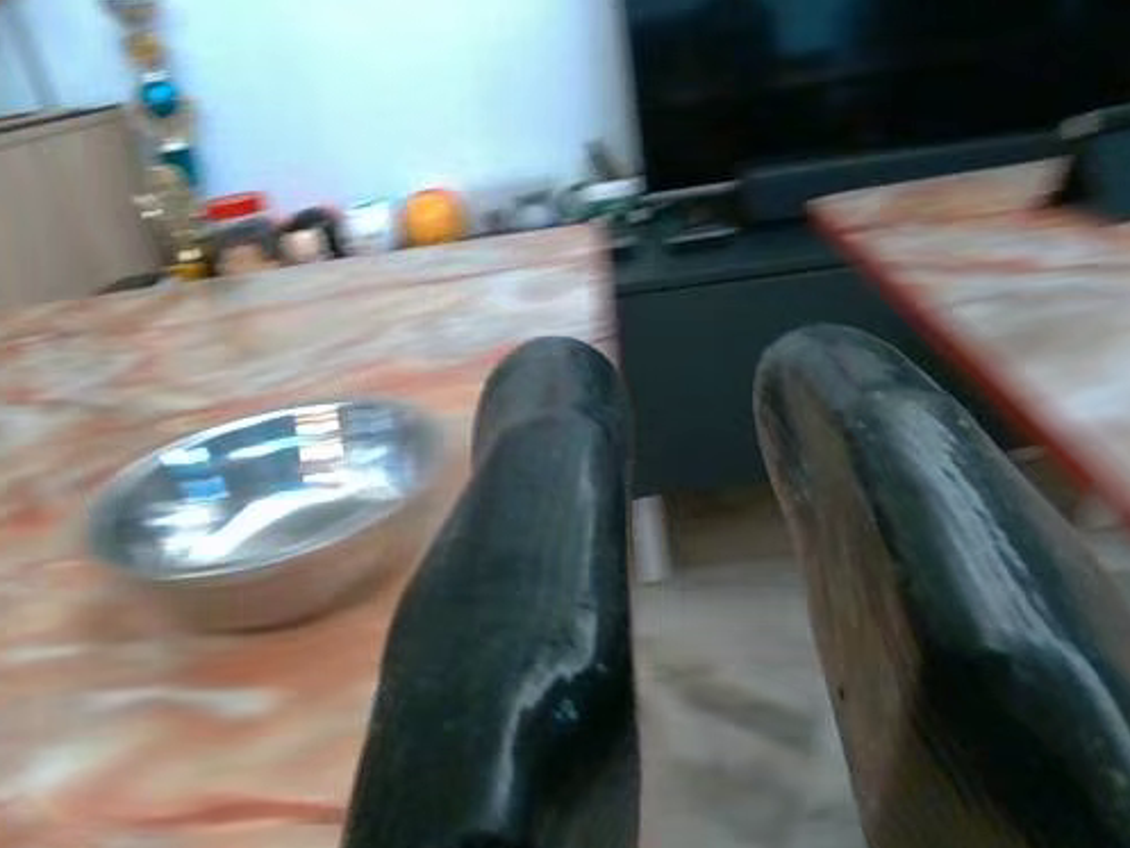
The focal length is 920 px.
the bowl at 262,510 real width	5.0 inches
